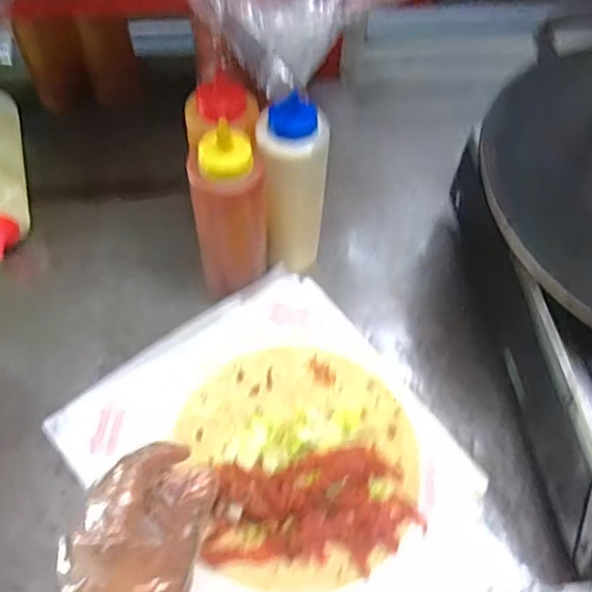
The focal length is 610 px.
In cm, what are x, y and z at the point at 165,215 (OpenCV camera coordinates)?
(-14.1, -8.7, 65.9)

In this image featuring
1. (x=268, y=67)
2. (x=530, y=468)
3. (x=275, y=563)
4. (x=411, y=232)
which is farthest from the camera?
(x=411, y=232)

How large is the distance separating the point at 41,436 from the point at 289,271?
262 millimetres

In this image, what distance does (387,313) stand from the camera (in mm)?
598

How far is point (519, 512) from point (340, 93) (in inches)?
21.22

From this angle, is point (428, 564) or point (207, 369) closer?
point (428, 564)

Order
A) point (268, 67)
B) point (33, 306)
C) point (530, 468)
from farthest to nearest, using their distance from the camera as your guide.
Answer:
point (33, 306)
point (530, 468)
point (268, 67)

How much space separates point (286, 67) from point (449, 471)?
346mm

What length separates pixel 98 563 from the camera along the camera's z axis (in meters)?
0.37

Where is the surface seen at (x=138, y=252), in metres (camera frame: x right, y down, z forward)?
(-0.163, -0.045, 0.629)

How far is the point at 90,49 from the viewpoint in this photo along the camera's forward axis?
2.181ft

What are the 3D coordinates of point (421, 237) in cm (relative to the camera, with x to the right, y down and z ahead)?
(13.6, -6.3, 65.2)

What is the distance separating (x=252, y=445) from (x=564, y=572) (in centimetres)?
26.1

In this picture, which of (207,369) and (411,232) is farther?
(411,232)

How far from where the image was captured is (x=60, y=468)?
50.1 centimetres

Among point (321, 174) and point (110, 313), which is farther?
point (110, 313)

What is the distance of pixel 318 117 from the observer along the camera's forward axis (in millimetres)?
477

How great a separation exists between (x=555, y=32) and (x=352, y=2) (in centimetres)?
27.9

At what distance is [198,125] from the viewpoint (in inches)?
19.36

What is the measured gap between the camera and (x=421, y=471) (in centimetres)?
50.7

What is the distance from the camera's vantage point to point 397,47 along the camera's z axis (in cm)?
77.4

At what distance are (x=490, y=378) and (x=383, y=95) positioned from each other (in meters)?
0.41

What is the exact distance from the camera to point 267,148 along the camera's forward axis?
475 mm
